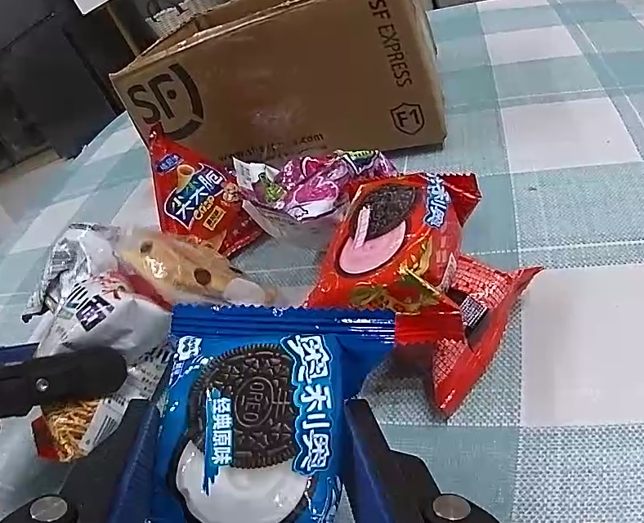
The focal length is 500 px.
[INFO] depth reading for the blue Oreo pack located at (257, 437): 0.100m
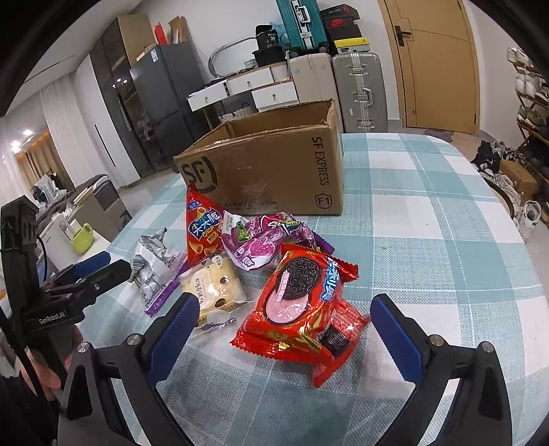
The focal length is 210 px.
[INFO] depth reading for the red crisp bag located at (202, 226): 0.212m
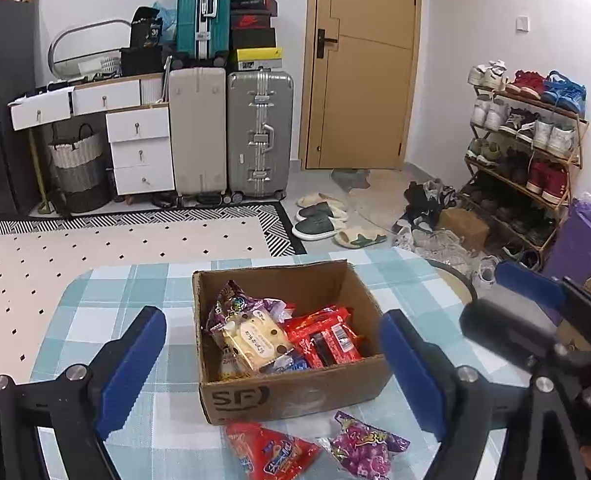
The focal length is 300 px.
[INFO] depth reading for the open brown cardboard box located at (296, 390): 0.293m
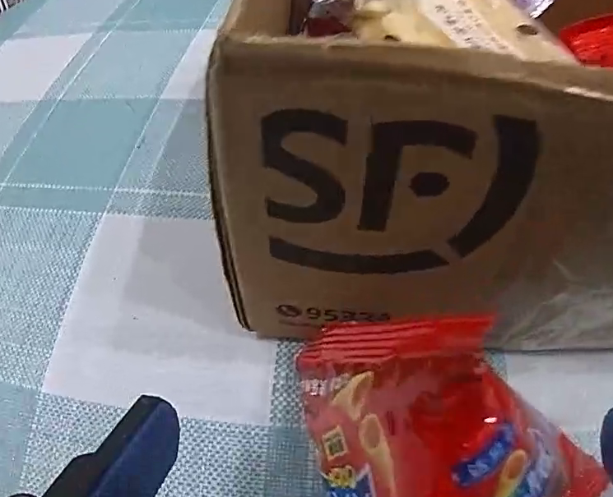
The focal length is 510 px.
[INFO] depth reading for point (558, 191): 0.101m
